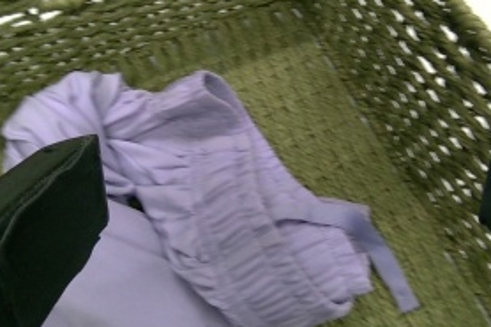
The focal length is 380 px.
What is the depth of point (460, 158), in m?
0.185
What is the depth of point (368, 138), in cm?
25.3
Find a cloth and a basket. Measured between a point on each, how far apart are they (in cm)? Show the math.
Cloth: at (265, 257), depth ≈ 16.4 cm
Basket: at (320, 13), depth ≈ 26.7 cm
Difference in the image plane ≈ 14.4 cm
Depth difference = 26.7 − 16.4 = 10.3 cm
Total distance = √(difference in the image plane² + depth difference²) = √(14.4² + 10.3²) = 17.7 cm
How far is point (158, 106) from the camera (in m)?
0.207
